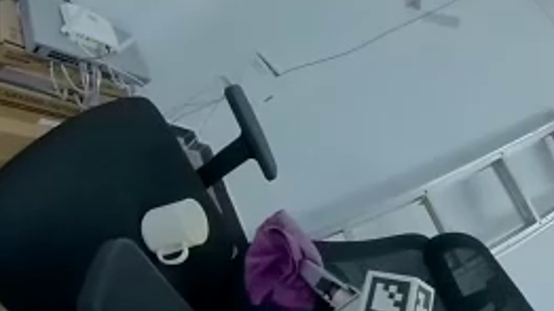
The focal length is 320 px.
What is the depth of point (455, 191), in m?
1.37
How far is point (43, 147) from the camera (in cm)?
37.5
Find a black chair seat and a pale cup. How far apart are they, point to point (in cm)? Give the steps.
Black chair seat: pixel (45, 221), depth ≈ 32.6 cm
Pale cup: pixel (176, 231), depth ≈ 49.6 cm
Gap in the image plane ≈ 11.4 cm
Depth gap = 49.6 − 32.6 = 17.0 cm
Straight-line distance = √(gap in the image plane² + depth gap²) = √(11.4² + 17.0²) = 20.5 cm
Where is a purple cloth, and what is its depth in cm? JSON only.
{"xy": [280, 265], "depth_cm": 48.9}
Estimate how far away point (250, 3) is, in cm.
111.8
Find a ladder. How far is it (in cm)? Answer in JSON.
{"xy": [510, 178], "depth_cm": 124.3}
